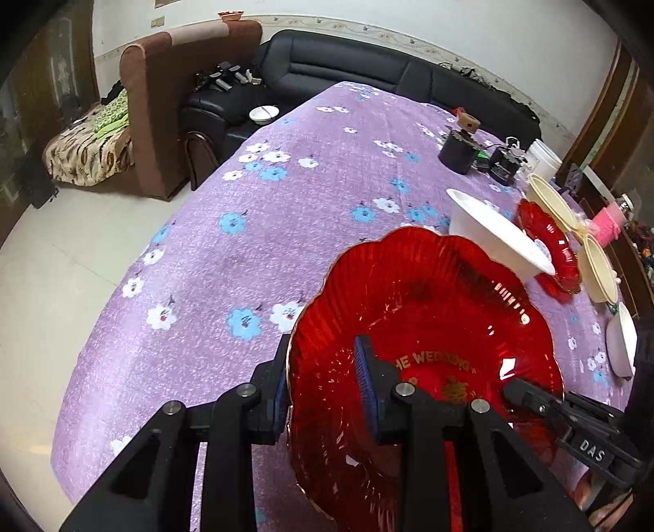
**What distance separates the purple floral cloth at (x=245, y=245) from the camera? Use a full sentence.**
Measured from the camera, the purple floral cloth at (x=245, y=245) is 18 cm away.

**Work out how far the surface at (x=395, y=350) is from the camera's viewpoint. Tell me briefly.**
The depth of the surface at (x=395, y=350) is 16 cm.

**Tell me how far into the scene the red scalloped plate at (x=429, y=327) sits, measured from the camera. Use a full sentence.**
From the lens, the red scalloped plate at (x=429, y=327) is about 17 cm away.

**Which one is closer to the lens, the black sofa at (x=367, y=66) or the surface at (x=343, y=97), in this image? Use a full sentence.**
Between the surface at (x=343, y=97) and the black sofa at (x=367, y=66), the nearer to the camera turns out to be the surface at (x=343, y=97).

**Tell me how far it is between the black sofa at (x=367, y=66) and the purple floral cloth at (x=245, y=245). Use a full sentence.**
In the real scene, the black sofa at (x=367, y=66) and the purple floral cloth at (x=245, y=245) are separated by 142 cm, point to point.

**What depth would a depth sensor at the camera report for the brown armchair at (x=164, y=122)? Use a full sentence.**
From the viewpoint of this photo, the brown armchair at (x=164, y=122) is 83 cm away.

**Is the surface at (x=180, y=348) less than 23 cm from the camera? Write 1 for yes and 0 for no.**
1

